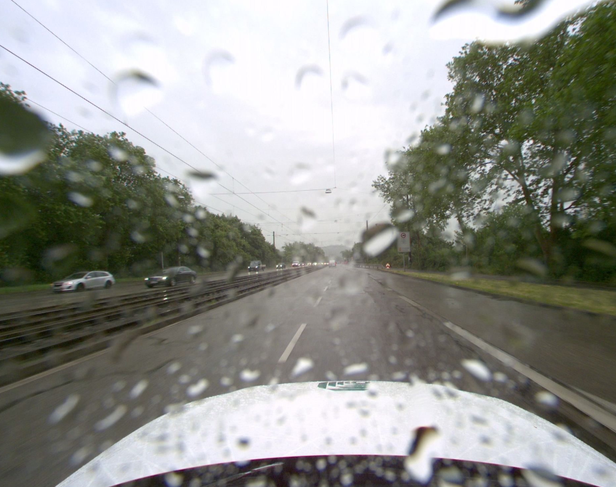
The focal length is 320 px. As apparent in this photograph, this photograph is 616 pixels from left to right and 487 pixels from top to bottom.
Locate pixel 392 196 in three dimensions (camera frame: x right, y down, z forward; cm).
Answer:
(1173, -623, 4323)

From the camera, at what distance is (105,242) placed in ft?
140

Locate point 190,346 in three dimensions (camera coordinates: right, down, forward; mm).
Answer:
(-2110, 1881, 6059)

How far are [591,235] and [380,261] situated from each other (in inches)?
2179

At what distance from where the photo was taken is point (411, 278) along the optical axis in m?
25.0

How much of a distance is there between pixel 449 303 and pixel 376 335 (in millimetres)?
5408

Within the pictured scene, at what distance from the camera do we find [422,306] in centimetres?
1012

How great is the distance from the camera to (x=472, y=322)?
24.3ft

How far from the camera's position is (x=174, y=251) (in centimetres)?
5287

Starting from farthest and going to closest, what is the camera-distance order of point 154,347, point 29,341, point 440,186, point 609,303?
point 440,186, point 609,303, point 29,341, point 154,347

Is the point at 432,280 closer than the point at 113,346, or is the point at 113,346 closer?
the point at 113,346

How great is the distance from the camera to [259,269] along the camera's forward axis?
6847 cm

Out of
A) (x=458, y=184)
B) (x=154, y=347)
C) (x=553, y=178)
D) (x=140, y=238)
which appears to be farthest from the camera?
(x=140, y=238)

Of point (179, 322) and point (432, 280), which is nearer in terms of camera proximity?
point (179, 322)

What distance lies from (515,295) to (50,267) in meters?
45.0

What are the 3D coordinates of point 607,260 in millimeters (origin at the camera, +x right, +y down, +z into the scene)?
(16432, 885, 16044)

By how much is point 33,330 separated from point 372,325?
26.9ft

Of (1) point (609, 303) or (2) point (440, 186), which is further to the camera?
(2) point (440, 186)

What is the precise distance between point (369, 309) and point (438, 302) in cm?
308

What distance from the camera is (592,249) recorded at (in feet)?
56.5

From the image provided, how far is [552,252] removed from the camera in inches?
804

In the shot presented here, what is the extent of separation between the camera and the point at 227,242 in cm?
6843

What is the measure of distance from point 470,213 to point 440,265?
43.5 ft
